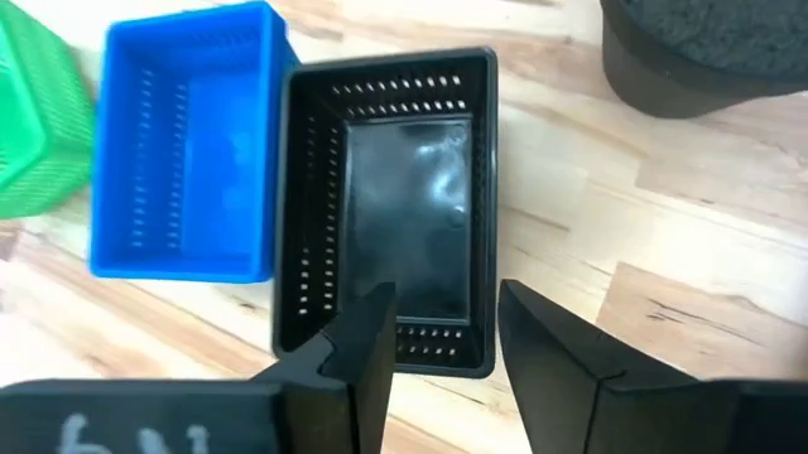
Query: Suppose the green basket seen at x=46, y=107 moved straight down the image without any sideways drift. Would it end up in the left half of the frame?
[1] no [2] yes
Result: 2
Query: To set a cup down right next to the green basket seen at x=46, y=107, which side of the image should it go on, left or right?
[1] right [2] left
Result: 2
